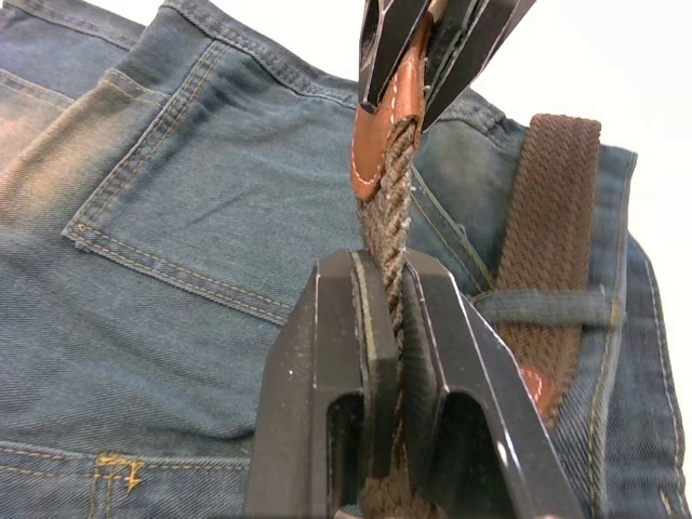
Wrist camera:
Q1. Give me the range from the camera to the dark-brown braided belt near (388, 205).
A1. It's about 7.3 cm away.

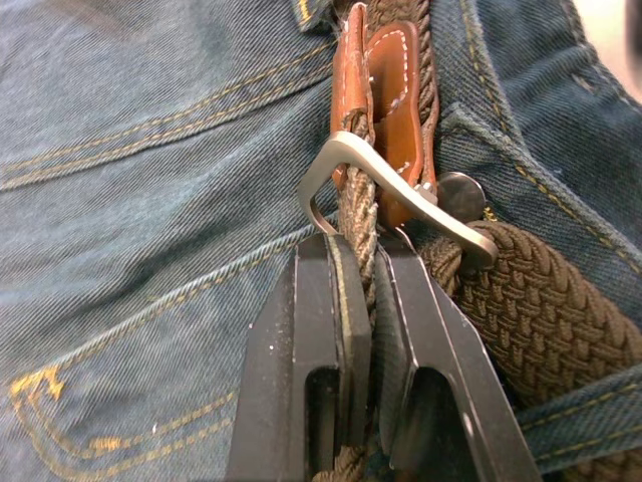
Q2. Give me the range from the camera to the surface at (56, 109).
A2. It's about 15.5 cm away.

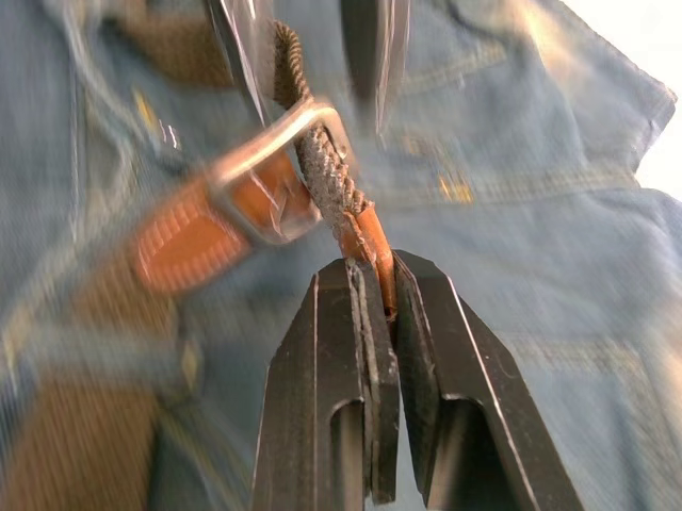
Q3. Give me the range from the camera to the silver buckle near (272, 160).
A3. It's about 11.4 cm away.

